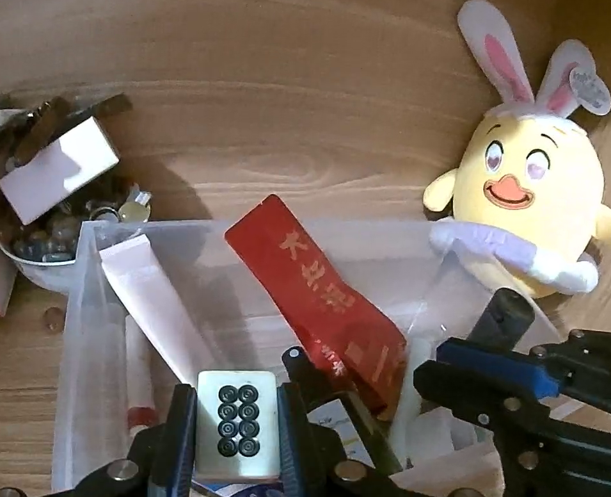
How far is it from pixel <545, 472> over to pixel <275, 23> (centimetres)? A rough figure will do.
about 31 centimetres
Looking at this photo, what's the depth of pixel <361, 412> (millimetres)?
about 169 millimetres
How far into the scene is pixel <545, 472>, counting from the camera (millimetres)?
about 87 millimetres
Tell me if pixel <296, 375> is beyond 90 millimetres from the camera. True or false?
true
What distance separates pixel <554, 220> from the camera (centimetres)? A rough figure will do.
about 28 centimetres
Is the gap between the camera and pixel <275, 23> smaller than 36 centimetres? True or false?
true
